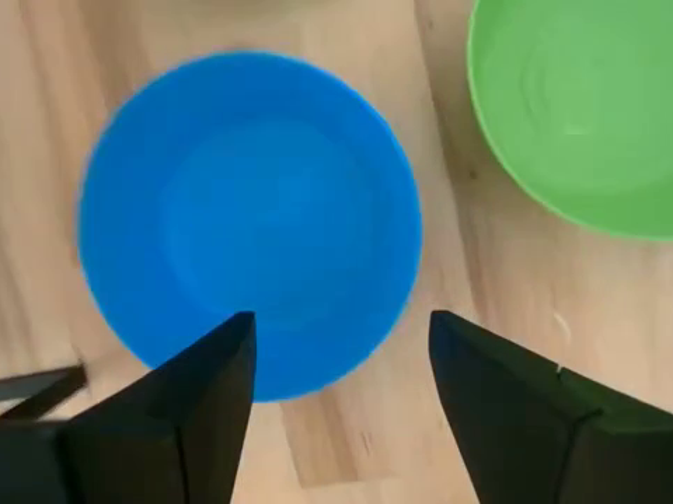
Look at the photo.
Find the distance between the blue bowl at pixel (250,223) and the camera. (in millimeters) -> 196
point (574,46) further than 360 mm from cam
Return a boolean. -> False
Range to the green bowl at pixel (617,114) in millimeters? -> 184
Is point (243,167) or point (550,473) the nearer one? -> point (550,473)
